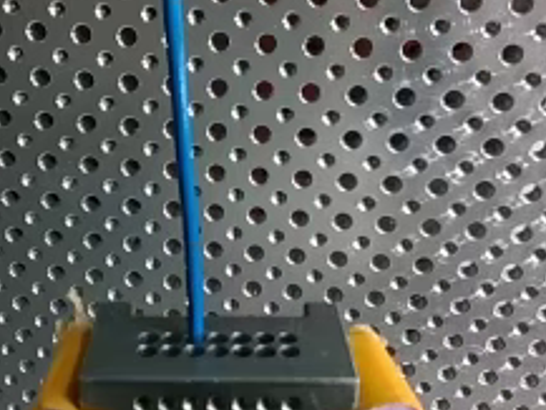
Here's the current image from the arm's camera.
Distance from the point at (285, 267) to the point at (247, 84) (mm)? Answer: approximately 92 mm
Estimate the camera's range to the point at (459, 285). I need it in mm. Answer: approximately 370 mm
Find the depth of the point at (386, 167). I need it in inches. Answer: approximately 13.7 in
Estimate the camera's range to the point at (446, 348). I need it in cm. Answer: approximately 38.5 cm
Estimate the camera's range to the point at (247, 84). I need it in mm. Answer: approximately 334 mm
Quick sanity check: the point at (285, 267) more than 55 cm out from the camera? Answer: no
